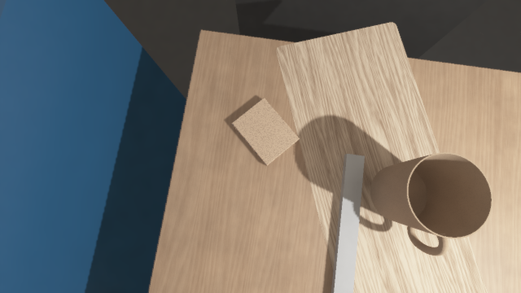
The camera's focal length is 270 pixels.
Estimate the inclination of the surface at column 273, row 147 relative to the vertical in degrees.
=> approx. 90 degrees
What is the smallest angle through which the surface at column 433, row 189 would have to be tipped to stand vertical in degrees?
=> approx. 3 degrees
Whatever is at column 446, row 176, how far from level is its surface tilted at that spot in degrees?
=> approx. 88 degrees
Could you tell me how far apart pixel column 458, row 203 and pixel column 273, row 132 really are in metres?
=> approx. 0.264 metres
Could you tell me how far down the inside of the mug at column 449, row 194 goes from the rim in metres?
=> approx. 0.110 metres
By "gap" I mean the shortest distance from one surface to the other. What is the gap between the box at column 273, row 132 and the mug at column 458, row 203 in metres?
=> approx. 0.130 metres
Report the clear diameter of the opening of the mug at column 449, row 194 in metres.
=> approx. 0.093 metres
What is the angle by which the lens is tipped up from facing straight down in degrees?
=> approx. 9 degrees
